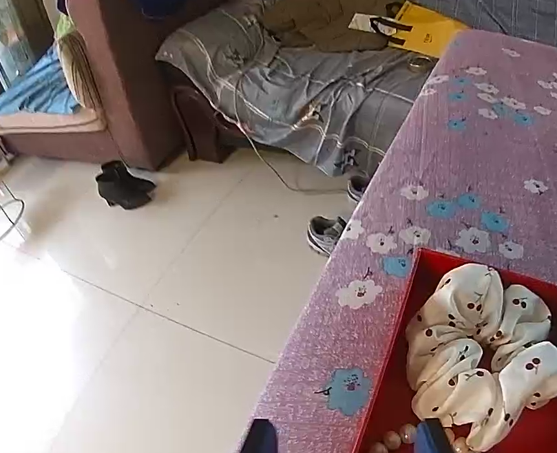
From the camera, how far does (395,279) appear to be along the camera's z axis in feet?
0.821

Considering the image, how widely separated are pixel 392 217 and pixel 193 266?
115.7cm

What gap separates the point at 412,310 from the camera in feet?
0.672

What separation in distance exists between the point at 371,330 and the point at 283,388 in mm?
60

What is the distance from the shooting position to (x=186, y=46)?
1431 mm

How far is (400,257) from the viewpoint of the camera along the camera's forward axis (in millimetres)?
263

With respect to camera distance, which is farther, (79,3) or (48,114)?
(48,114)

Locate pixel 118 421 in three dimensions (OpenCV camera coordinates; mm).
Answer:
(-469, 513, 1039)

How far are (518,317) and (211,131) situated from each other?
1.599m

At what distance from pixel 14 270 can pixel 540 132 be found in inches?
76.80

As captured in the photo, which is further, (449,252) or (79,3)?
(79,3)

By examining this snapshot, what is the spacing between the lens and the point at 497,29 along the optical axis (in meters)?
1.256

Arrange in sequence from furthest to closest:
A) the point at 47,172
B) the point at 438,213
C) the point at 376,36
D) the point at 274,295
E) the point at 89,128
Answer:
the point at 47,172 > the point at 89,128 > the point at 376,36 > the point at 274,295 > the point at 438,213

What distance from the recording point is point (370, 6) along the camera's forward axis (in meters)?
1.403

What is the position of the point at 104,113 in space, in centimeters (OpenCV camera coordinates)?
(-73.2, -49.9, 163.7)

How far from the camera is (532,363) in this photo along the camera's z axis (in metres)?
0.156

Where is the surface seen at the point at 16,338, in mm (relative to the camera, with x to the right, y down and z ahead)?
(-1019, 353, 1356)

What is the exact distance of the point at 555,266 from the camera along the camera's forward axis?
24.4cm

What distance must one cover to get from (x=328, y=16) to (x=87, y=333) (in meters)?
1.389

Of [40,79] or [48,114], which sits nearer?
[48,114]

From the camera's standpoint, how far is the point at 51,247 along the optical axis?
1.669m

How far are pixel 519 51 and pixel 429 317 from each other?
0.502 metres

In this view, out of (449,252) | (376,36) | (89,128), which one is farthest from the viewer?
(89,128)
